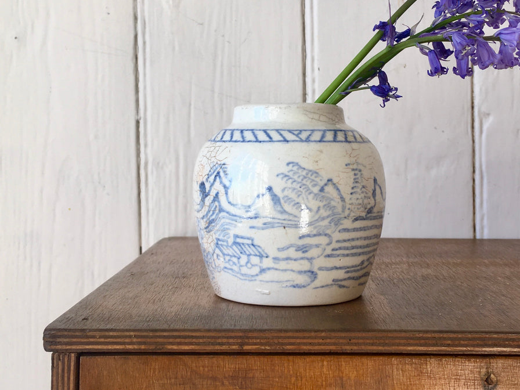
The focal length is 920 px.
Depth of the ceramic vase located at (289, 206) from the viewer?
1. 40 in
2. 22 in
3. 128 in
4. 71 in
2. 22 in
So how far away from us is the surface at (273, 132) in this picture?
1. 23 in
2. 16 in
1. 23 in
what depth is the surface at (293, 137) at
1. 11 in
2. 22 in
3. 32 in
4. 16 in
2. 22 in
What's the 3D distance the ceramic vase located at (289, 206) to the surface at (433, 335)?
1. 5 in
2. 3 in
1. 5 in
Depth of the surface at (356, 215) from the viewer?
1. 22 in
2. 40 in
1. 22 in
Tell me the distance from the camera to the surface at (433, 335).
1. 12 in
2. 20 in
2. 20 in
